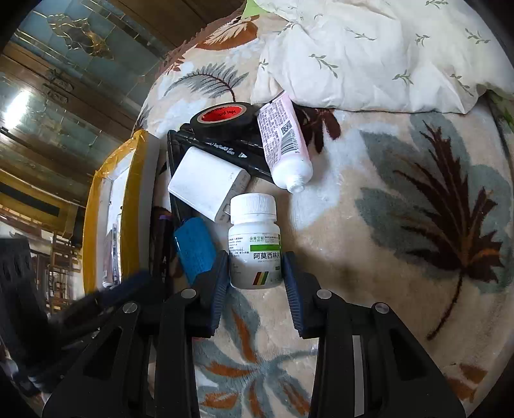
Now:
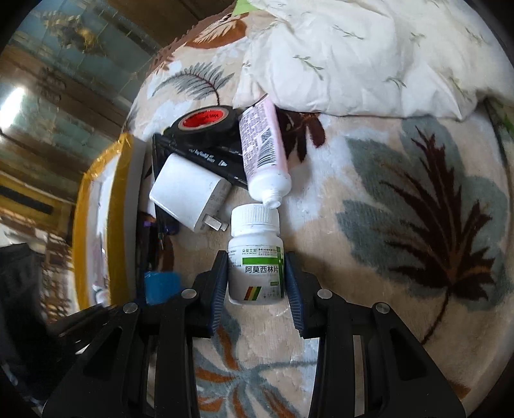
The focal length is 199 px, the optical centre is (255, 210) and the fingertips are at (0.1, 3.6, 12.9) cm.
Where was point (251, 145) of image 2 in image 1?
[271, 137]
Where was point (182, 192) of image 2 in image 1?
[202, 182]
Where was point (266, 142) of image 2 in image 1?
[287, 133]
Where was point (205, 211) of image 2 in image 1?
[226, 201]
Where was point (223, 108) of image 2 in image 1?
[241, 104]
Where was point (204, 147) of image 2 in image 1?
[223, 140]
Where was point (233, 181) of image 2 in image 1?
[253, 172]
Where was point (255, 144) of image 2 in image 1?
[276, 136]
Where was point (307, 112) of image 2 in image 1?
[323, 107]
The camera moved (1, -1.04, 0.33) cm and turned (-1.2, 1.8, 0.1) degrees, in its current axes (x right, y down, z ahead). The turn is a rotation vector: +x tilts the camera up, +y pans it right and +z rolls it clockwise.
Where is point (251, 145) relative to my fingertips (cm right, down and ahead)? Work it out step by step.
In image 1: (271, 137)
Lens distortion: small
With the camera's turn undone = (271, 137) rotated by (1.2, -1.8, -0.1) degrees = (265, 132)
Parallax in x = 265 - 251 = 14 px
Pixels from centre = 265 - 255 = 10 px
Depth = (focal length × move right - pixels from centre × move ahead) / parallax = (199 × 1 - 10 × 0.33) / 14 = (199 - 3.3) / 14 = 195.7 / 14 = 14.0 cm
Right of the camera = (x - centre x) × depth / focal length = (251 - 255) × 14.0 / 199 = -0.3 cm
Down from the camera = (y - centre y) × depth / focal length = (145 - 210) × 14.0 / 199 = -4.6 cm
Offset = (right, down, depth) - fingertips = (-0.3, -4.6, 14.0) - (0.1, 3.6, 12.9) = (-0.4, -8.2, 1.1) cm
Between the fingers? no
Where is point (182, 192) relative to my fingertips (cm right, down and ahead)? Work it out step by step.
In image 1: (202, 182)
Lens distortion: small
With the camera's turn undone = (202, 182) rotated by (1.2, -1.8, -0.1) degrees = (195, 178)
Parallax in y = 178 - 192 = -14 px
Pixels from centre = 178 - 210 = -32 px
Depth = (focal length × move down - pixels from centre × move ahead) / parallax = (199 × (-1.04) - (-32) × 0.33) / (-14) = (-206.96 - (-10.56)) / (-14) = -196.4 / (-14) = 14.0 cm
Right of the camera ≈ -5.4 cm
Down from the camera ≈ -1.4 cm
Offset = (right, down, depth) - fingertips = (-5.4, -1.4, 14.0) - (0.1, 3.6, 12.9) = (-5.5, -5.0, 1.1) cm
Between the fingers? no
